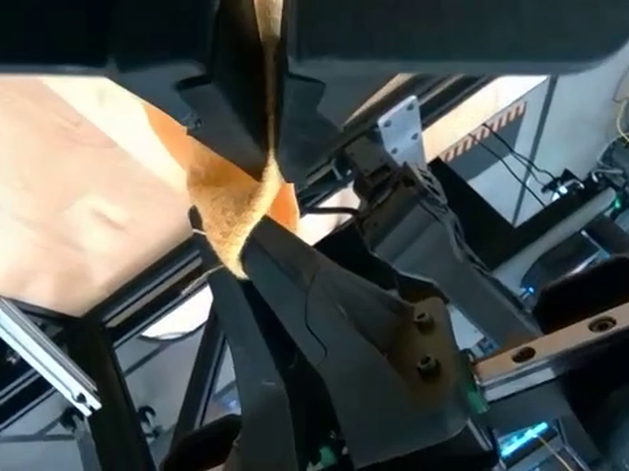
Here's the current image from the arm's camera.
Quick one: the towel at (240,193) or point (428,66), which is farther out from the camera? The towel at (240,193)
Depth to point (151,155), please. Roughly 360 millimeters
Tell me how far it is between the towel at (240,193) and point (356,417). Roughly 62 millimeters
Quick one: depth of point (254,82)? Roughly 81 millimeters
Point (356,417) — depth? Roughly 103 millimeters
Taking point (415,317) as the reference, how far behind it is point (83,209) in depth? Roughly 238 millimeters
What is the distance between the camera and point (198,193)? Roughly 113 millimeters
